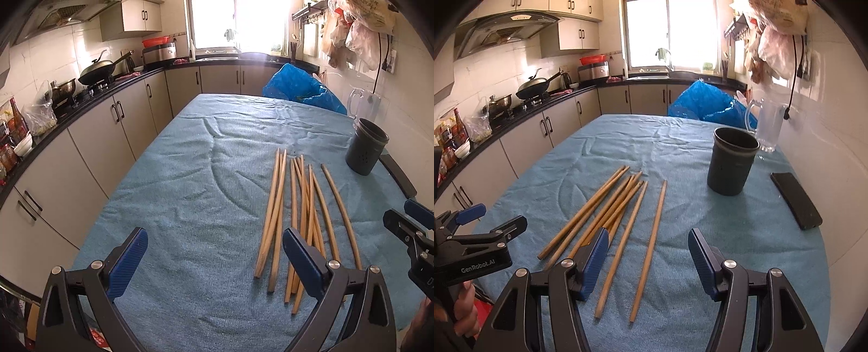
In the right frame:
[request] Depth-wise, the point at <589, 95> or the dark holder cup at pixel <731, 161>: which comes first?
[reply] dark holder cup at pixel <731, 161>
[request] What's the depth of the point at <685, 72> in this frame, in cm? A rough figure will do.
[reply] 130
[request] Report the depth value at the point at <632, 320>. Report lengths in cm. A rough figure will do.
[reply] 13
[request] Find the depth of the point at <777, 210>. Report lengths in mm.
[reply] 238
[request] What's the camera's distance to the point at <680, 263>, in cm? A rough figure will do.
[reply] 19
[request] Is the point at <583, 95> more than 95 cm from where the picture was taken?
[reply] Yes.
